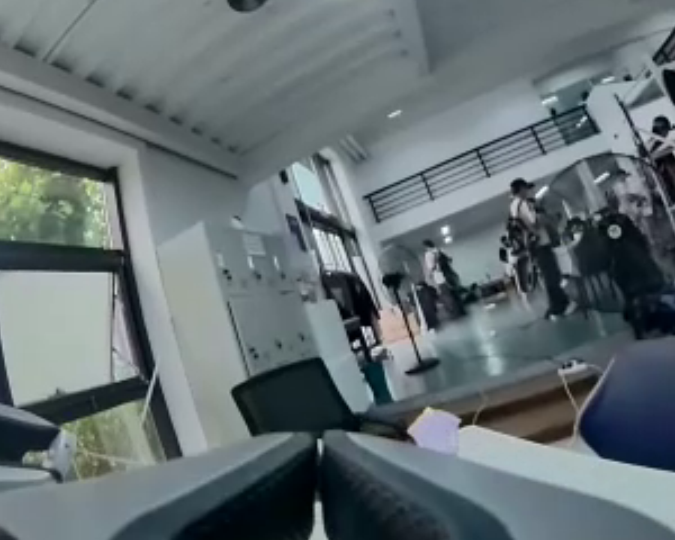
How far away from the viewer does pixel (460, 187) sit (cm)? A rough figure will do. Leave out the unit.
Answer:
469
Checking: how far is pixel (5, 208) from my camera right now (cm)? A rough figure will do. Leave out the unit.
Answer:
136
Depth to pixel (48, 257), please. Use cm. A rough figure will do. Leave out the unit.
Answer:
151
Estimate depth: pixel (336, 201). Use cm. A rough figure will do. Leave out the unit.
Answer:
504
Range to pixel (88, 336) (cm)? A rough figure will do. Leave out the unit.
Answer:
170
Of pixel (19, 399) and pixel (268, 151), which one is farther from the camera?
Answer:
pixel (268, 151)
